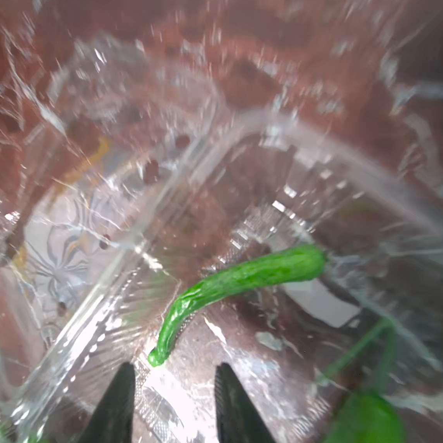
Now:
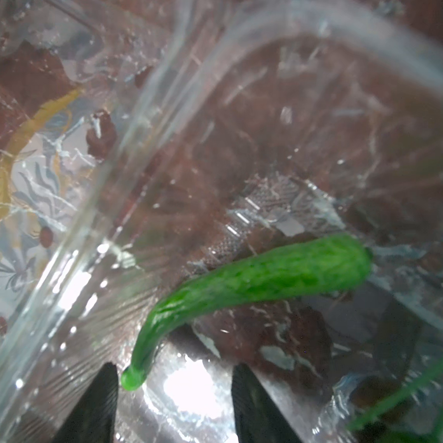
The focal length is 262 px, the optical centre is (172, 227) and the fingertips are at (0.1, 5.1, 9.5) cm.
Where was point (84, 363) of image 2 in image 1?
[116, 350]
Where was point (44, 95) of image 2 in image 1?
[104, 148]
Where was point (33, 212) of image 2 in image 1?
[86, 230]
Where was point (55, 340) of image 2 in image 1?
[97, 331]
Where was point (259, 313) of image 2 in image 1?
[254, 306]
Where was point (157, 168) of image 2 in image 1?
[184, 201]
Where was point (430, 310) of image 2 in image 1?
[374, 302]
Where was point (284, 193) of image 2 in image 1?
[271, 219]
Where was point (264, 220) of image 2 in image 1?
[258, 238]
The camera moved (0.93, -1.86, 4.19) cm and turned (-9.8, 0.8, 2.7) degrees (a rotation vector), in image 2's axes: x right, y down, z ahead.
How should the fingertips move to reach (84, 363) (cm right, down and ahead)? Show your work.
In image 1: (116, 350)
Lens distortion: small
Without the rotation = (116, 350) rotated by (9.8, -0.8, -2.7) degrees = (120, 302)
Parallax in y = 302 − 363 = -61 px
Pixels from centre = 302 − 227 = 75 px
Depth = (focal length × move down − pixels from centre × move ahead) ÷ parallax = (262 × (-1.86) − 75 × 4.19) ÷ (-61) = (-487.32 − 314.25) ÷ (-61) = -801.57 ÷ (-61) = 13.1 cm
Right of the camera ≈ -4.4 cm
Down from the camera ≈ 6.4 cm
From the fingertips = (right, down, depth) − fingertips = (-4.4, 6.4, 13.1) − (0.1, 5.1, 9.5) = (-4.5, 1.3, 3.6) cm
Would the fingertips close on that exact spot? no
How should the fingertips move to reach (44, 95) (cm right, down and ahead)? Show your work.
In image 1: (104, 148)
Lens distortion: small
Without the rotation = (104, 148) rotated by (9.8, -0.8, -2.7) degrees = (90, 99)
Parallax in x = 90 − 44 = 46 px
Pixels from centre = 90 − 172 = -82 px
Depth = (focal length × move right − pixels from centre × move ahead) ÷ parallax = (262 × 0.93 − (-82) × 4.19) ÷ 46 = (243.66 − (-343.58)) ÷ 46 = 587.24 ÷ 46 = 12.8 cm
Right of the camera ≈ -6.2 cm
Down from the camera ≈ -6.0 cm
From the fingertips = (right, down, depth) − fingertips = (-6.2, -6.0, 12.8) − (0.1, 5.1, 9.5) = (-6.3, -11.1, 3.3) cm
Would the fingertips close on that exact spot? no
